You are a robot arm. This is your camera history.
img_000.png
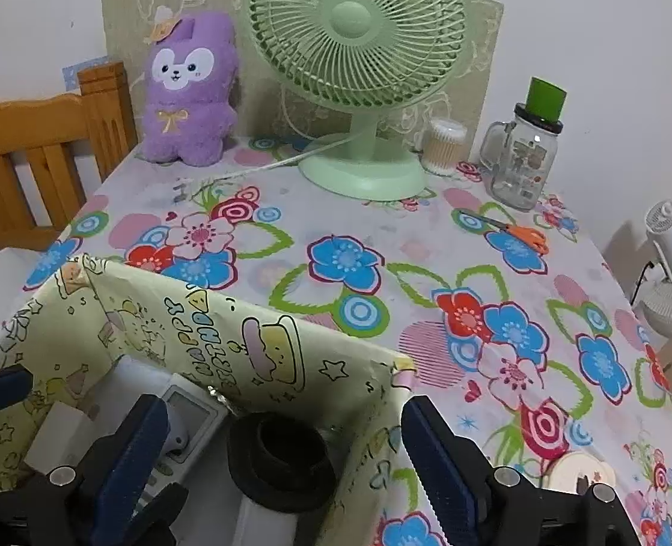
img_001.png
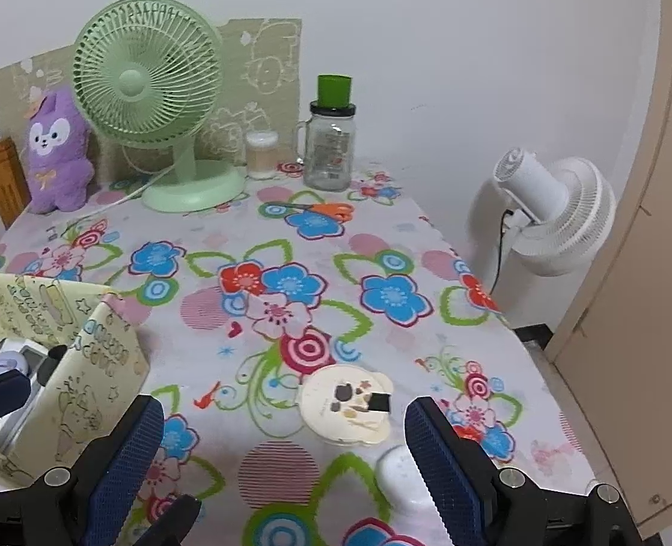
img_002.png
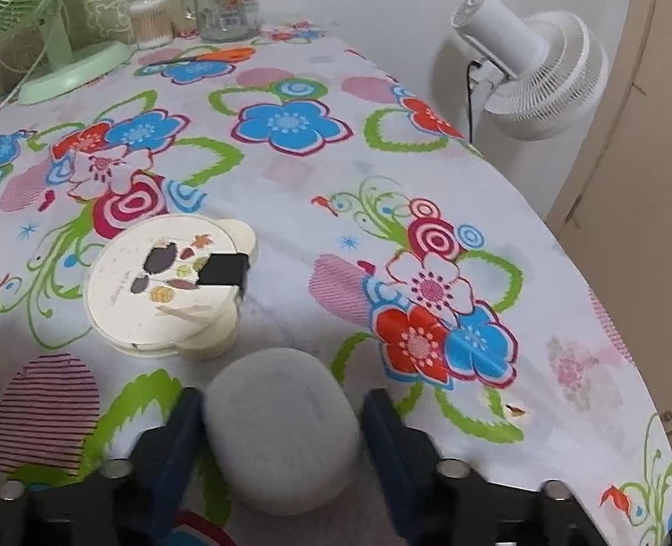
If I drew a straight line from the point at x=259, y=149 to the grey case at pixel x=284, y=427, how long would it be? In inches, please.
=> Around 6.9 in, point to point.
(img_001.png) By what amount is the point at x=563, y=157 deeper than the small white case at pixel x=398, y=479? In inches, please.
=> The point at x=563, y=157 sits 24.1 in further back.
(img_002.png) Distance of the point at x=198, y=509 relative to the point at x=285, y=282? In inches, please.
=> Roughly 3.8 in.
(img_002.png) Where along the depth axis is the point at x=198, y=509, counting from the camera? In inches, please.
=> The depth is 3.7 in.
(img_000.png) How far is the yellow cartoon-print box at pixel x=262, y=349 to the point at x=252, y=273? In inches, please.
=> It's about 6.3 in.
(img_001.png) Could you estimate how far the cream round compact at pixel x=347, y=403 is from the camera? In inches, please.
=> Looks like 11.0 in.
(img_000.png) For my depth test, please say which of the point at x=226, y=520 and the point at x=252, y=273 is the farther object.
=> The point at x=252, y=273 is further.
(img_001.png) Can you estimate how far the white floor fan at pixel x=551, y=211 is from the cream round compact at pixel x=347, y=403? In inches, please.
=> Straight line: 25.1 in.
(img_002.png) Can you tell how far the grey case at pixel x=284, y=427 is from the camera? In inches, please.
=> Estimated at 3.8 in.
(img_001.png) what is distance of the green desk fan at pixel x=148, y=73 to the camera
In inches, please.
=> Roughly 13.7 in.
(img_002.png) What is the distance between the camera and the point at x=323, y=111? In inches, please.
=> Approximately 10.2 in.
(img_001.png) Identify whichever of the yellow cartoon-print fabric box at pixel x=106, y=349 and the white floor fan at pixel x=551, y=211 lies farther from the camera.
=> That's the white floor fan.
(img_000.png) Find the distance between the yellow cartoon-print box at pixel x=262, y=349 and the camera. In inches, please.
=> I'd say 6.8 in.
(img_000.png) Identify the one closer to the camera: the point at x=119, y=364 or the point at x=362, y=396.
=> The point at x=362, y=396 is the nearer one.
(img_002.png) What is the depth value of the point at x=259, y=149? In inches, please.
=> 8.6 in.
